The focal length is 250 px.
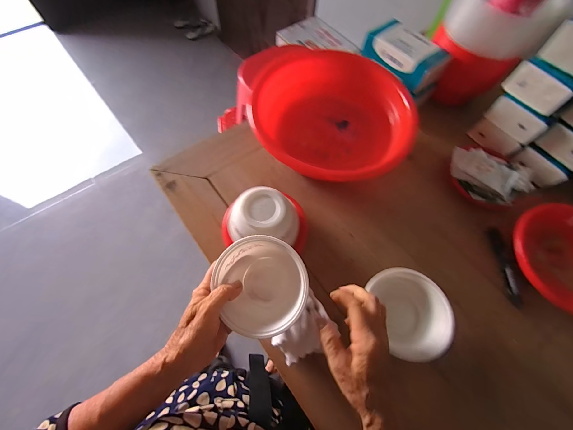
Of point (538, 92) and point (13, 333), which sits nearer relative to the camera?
point (538, 92)

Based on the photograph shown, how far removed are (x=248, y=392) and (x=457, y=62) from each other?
0.727 meters

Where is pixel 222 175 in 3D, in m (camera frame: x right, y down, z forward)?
(-0.128, -0.079, 0.496)

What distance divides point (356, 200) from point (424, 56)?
30.8 cm

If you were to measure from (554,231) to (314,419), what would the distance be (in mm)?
521

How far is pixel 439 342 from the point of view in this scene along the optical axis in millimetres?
321

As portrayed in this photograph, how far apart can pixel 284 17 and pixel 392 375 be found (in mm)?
1637

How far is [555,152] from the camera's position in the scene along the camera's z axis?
46.2cm

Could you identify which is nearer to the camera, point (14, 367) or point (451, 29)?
point (451, 29)

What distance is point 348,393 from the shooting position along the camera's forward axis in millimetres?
260

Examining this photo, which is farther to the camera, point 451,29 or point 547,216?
point 451,29

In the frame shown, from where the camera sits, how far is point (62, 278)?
1226 mm

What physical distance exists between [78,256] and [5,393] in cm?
59.7

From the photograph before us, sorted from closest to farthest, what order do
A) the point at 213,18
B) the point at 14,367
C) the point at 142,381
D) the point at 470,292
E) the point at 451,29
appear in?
the point at 142,381 < the point at 470,292 < the point at 451,29 < the point at 14,367 < the point at 213,18

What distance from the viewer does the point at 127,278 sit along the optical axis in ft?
4.117

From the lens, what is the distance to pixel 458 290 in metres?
0.427

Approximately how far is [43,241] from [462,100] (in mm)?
1863

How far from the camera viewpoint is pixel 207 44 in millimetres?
2057

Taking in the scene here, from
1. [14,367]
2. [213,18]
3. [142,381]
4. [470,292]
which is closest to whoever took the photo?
[142,381]

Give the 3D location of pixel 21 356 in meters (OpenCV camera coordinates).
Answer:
(-1.172, 0.624, 1.099)

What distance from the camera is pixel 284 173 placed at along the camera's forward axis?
0.503 meters

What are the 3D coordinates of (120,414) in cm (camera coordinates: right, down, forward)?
(-16.6, 19.9, 24.8)

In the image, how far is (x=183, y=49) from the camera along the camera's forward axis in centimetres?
198.4
